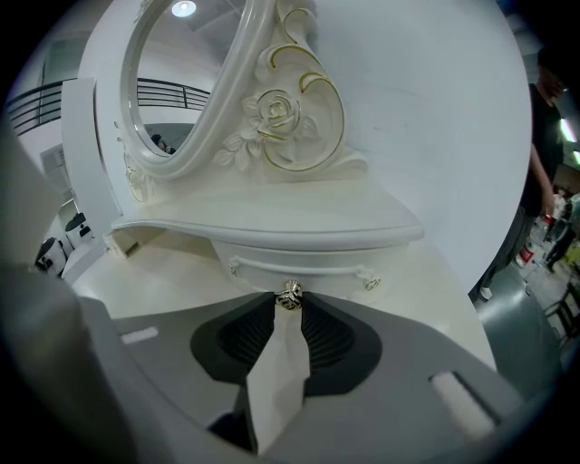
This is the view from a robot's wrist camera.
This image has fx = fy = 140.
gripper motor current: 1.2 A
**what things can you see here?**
i can see a white vanity with a drawer and knob, an oval mirror, a carved rose decoration, black railings, a person at the right and the gripper's fingers.

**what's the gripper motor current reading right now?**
the gripper motor current is 1.2 A.

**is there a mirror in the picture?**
yes, there's a mirror at the upper left.

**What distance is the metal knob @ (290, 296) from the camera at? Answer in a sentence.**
It's roughly 10 cm from the lens.

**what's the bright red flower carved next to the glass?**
it's white with gold trim, not red.

